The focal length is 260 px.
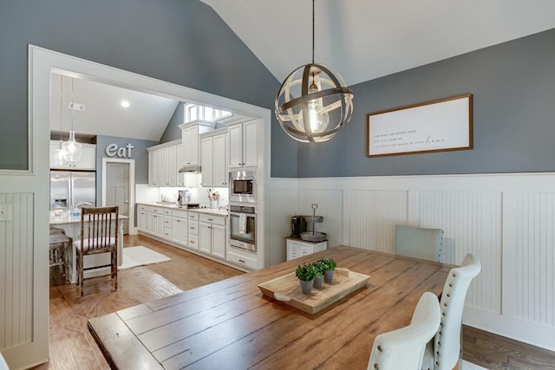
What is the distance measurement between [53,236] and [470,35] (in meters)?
5.97

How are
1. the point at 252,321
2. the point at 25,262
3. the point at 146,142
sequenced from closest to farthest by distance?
the point at 252,321, the point at 25,262, the point at 146,142

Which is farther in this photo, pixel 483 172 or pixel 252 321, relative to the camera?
pixel 483 172

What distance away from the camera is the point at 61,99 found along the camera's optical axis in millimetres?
5875

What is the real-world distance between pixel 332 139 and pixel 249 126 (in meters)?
1.31

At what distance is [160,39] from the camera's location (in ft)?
9.04

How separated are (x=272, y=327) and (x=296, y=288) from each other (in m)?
0.38

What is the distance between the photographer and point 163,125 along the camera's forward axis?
7.68 metres

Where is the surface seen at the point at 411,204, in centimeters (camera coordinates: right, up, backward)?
(155, -22, -302)

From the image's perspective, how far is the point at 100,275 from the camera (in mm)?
3943

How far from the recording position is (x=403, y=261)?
2217 mm

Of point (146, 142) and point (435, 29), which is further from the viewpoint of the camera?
point (146, 142)

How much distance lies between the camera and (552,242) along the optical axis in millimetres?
2246

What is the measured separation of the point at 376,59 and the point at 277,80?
147cm

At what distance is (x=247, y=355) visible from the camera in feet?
3.18

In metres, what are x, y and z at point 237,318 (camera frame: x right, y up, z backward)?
(-0.19, -0.63, -1.24)

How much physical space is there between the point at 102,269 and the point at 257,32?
4064 mm

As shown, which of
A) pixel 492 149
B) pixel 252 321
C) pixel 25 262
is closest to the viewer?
pixel 252 321

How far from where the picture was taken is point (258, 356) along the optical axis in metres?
0.97

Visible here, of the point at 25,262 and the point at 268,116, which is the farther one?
the point at 268,116

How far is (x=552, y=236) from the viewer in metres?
2.24

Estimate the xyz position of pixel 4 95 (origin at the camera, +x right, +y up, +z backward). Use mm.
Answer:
(-2015, 660, -1928)

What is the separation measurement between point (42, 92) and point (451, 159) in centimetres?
380
